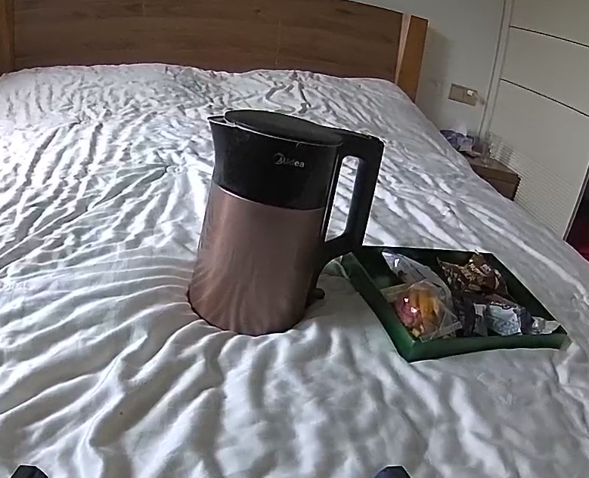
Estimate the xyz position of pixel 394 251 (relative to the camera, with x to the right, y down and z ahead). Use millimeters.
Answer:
(153, 15, 705)

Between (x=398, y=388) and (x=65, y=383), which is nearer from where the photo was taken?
(x=65, y=383)

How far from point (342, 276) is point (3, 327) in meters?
0.455

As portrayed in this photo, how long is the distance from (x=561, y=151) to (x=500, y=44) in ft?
2.213

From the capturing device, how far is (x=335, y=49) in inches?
74.23

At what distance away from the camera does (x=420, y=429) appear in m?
0.414

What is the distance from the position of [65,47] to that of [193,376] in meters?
1.713

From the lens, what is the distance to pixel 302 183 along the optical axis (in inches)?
18.49

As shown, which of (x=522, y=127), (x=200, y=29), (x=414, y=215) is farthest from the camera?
(x=522, y=127)

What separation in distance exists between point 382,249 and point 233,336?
303 millimetres

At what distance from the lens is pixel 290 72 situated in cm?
175.0

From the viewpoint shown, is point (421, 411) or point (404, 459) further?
point (421, 411)

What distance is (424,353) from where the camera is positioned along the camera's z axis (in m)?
0.514

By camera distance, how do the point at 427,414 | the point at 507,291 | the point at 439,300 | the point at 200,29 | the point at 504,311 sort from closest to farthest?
the point at 427,414 < the point at 439,300 < the point at 504,311 < the point at 507,291 < the point at 200,29

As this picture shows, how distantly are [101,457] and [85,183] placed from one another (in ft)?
2.078

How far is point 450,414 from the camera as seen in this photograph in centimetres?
43.8

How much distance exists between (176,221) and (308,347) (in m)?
0.334

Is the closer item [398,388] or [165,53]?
[398,388]

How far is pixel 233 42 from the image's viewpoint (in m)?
1.781

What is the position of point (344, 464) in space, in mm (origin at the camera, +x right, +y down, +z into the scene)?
(48, 186, 359)

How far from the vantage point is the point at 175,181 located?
0.868 metres

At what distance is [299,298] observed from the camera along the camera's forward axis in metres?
0.551

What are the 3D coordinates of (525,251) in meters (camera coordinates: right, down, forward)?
(0.480, 0.000, 0.882)
